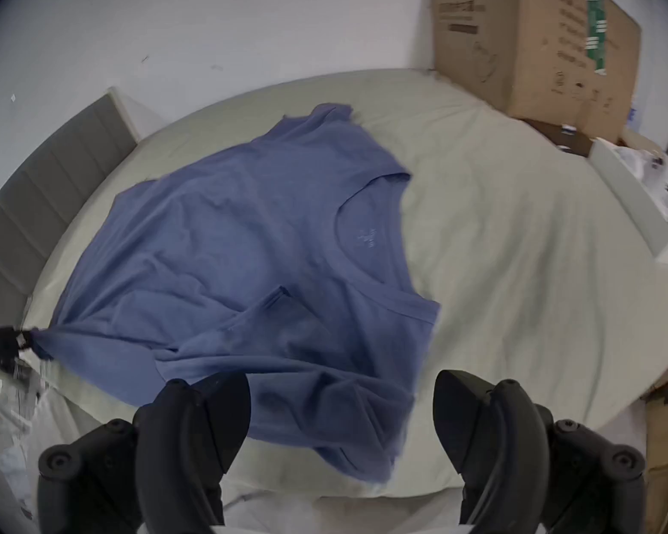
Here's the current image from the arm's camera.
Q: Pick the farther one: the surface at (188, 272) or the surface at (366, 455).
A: surface at (188, 272)
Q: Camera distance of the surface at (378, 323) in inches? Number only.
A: 7.4
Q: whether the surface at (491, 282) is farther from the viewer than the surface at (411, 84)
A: No
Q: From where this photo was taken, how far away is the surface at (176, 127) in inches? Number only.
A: 30.1
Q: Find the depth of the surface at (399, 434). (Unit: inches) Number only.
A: 5.4
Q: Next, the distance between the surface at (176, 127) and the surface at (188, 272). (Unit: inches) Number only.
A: 36.3
